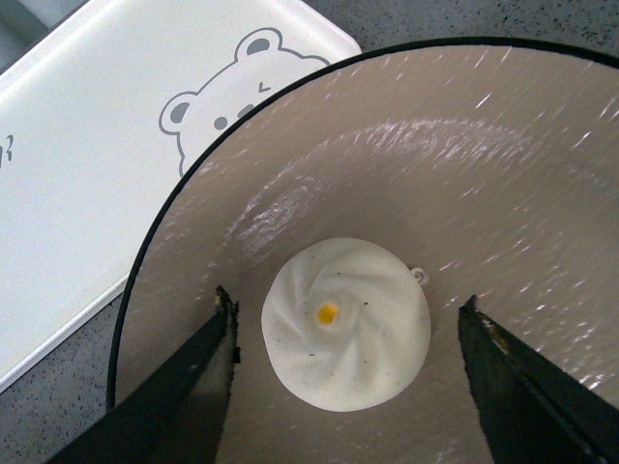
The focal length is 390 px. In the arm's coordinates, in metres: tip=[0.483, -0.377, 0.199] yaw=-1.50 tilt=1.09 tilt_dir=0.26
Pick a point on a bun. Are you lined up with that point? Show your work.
Bun: at (346, 325)
Where the gripper would land if lowered straight down: (357, 338)
Offset right in the picture ≈ -0.003 m
Offset up in the picture ≈ 0.003 m
Picture right, in the arm's axes = (cos(yaw), sin(yaw)) = (cos(-1.50), sin(-1.50)) = (0.071, -0.997)
Picture up, in the arm's axes = (-sin(yaw), cos(yaw)) = (0.997, 0.071)
Move = offset right * picture right + offset up * picture up = -0.003 * (0.071, -0.997) + 0.003 * (0.997, 0.071) = (0.003, 0.003) m
Target = tip + move = (0.483, -0.377) + (0.003, 0.003) = (0.486, -0.374) m
Length of the move = sqrt(0.003^2 + 0.003^2) = 0.004 m
Lined up (within 0.02 m)? 0.004 < 0.02, so yes
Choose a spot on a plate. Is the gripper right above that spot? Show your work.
Plate: at (484, 174)
Where the gripper would land if lowered straight down: (357, 338)
Offset right in the picture ≈ 0.048 m
Offset up in the picture ≈ 0.062 m
Picture right, in the arm's axes = (cos(yaw), sin(yaw)) = (cos(-1.50), sin(-1.50)) = (0.071, -0.997)
Picture up, in the arm's axes = (-sin(yaw), cos(yaw)) = (0.997, 0.071)
Move = offset right * picture right + offset up * picture up = 0.048 * (0.071, -0.997) + 0.062 * (0.997, 0.071) = (0.065, -0.043) m
Target = tip + move = (0.483, -0.377) + (0.065, -0.043) = (0.548, -0.420) m
Length of the move = sqrt(0.065^2 + (-0.043)^2) = 0.078 m
Lined up (within 0.02 m)? 0.078 >= 0.02, so no
